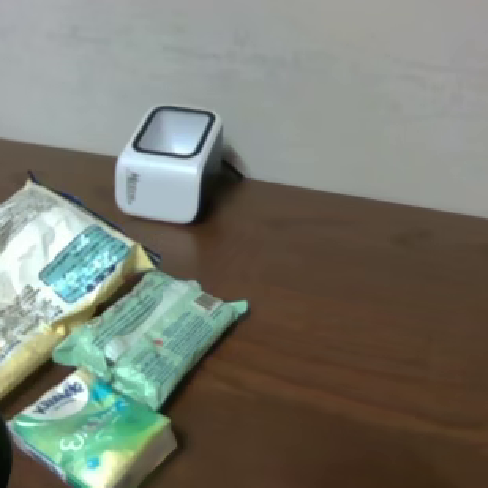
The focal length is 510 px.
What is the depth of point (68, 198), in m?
0.381
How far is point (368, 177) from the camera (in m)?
0.586
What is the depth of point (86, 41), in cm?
59.5
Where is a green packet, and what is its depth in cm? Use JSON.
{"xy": [142, 343], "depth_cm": 31.8}
